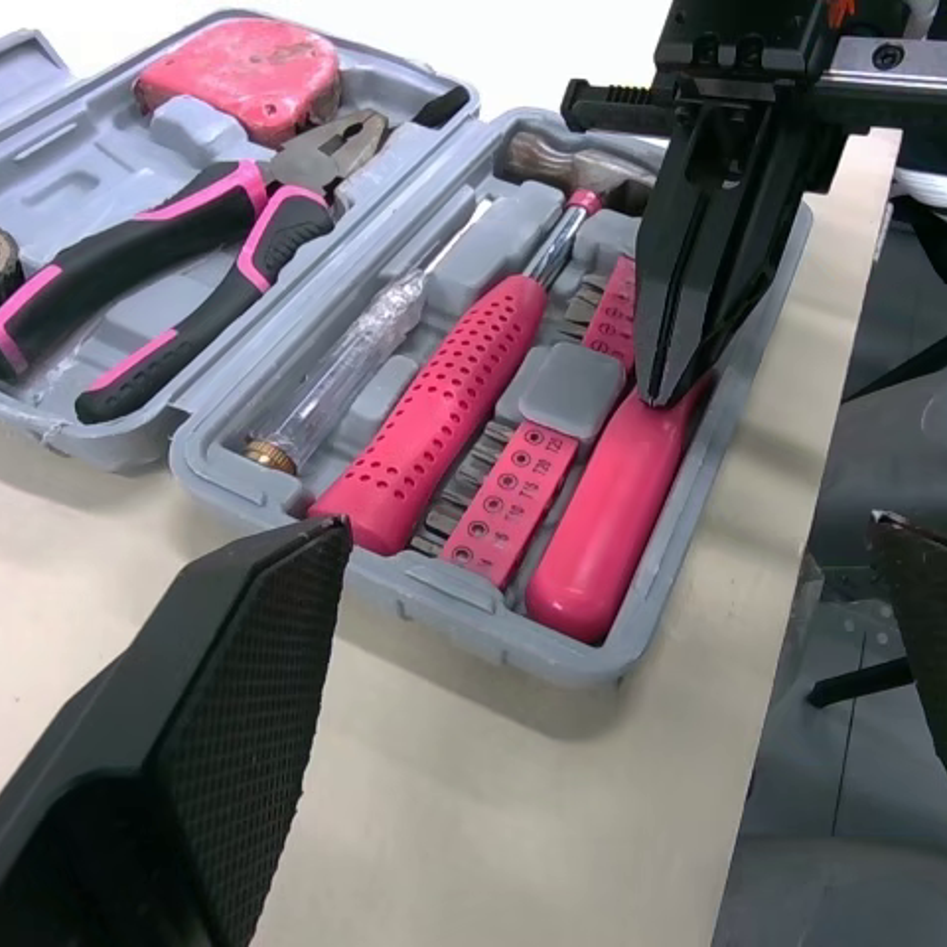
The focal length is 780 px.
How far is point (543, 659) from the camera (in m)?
0.16
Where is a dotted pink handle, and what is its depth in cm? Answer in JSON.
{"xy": [385, 492], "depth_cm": 17.9}
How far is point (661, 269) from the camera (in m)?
0.19
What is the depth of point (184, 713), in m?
0.06
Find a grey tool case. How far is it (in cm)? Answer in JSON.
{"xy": [73, 162], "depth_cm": 25.2}
